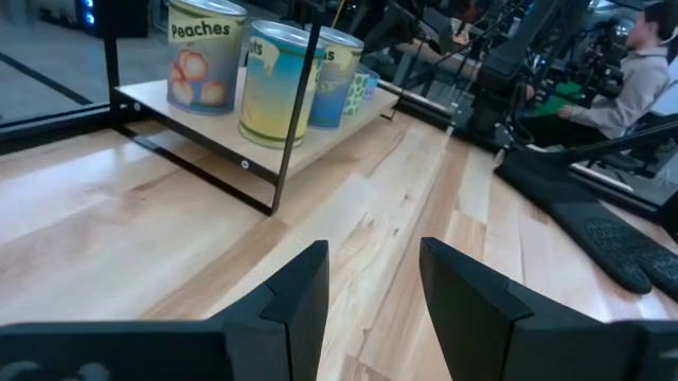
Give the depth of the point at 199,295 relative to the camera. About 232 millimeters
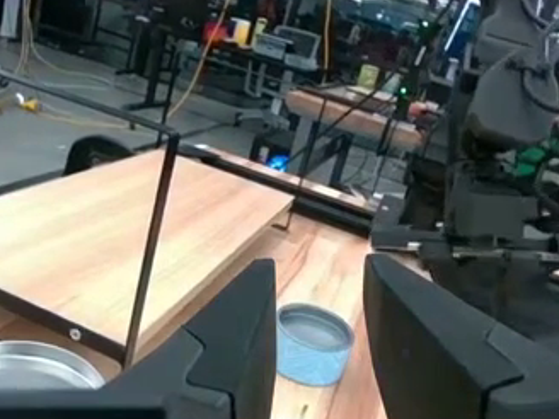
Give the depth of the point at 244,48 relative to the camera. About 3374 millimeters
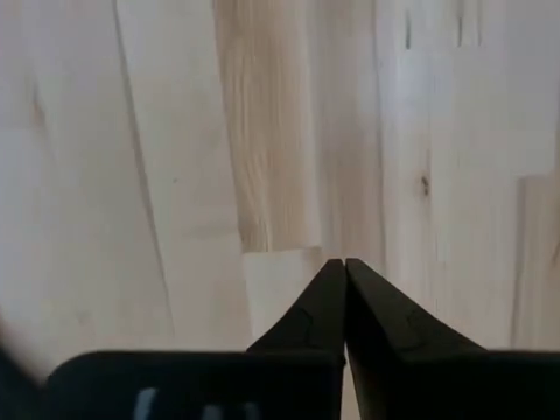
Give the depth of the point at 382,20 relative to the camera. About 183 millimeters
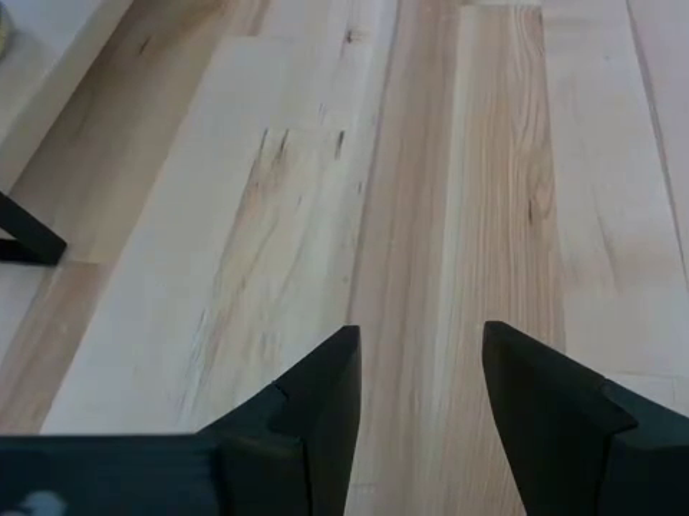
Give the depth of the point at 665,112 relative to the camera. About 198 millimeters
